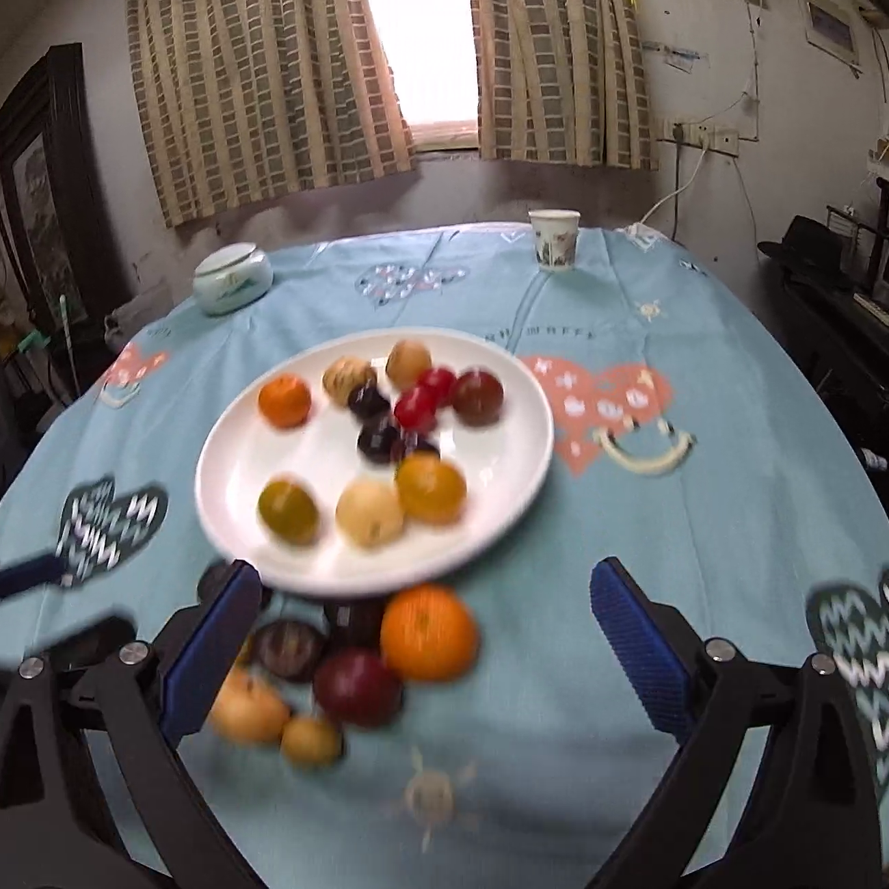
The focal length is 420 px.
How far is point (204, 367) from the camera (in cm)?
46.2
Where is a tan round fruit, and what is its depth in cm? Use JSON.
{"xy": [366, 513], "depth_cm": 23.0}
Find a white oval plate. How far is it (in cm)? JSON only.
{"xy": [503, 461], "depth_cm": 28.1}
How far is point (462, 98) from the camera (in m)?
0.875
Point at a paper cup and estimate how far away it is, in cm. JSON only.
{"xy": [553, 226], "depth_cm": 48.8}
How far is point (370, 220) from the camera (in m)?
1.146
